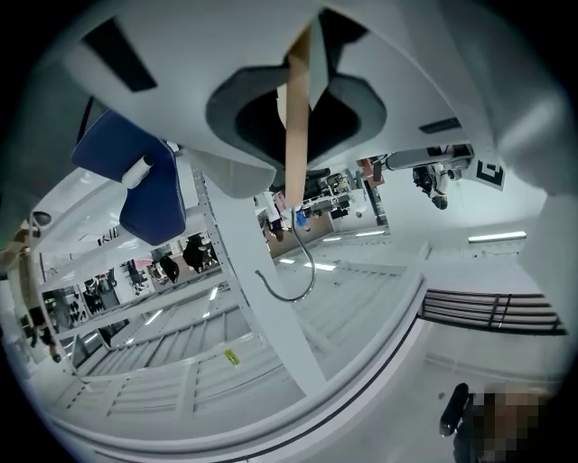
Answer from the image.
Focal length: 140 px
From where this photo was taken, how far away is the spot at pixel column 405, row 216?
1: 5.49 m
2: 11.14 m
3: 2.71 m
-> 3: 2.71 m
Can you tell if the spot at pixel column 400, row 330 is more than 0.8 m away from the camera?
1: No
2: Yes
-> 2: Yes
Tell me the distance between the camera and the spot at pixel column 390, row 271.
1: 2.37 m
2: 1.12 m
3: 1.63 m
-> 1: 2.37 m
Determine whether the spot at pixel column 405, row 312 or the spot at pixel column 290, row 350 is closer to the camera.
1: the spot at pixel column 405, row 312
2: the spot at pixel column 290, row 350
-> 2: the spot at pixel column 290, row 350
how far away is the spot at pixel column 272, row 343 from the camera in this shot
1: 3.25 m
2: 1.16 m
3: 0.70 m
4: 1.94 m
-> 3: 0.70 m
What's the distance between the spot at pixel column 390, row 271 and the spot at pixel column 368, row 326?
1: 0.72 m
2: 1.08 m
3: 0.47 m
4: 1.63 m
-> 4: 1.63 m
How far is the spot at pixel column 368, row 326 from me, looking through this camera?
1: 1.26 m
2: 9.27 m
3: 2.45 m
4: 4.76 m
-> 1: 1.26 m
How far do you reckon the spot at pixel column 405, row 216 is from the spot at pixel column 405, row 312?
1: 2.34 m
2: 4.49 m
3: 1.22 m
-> 1: 2.34 m
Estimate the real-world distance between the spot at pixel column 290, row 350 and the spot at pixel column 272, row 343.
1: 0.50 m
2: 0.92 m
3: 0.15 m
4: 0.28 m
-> 3: 0.15 m
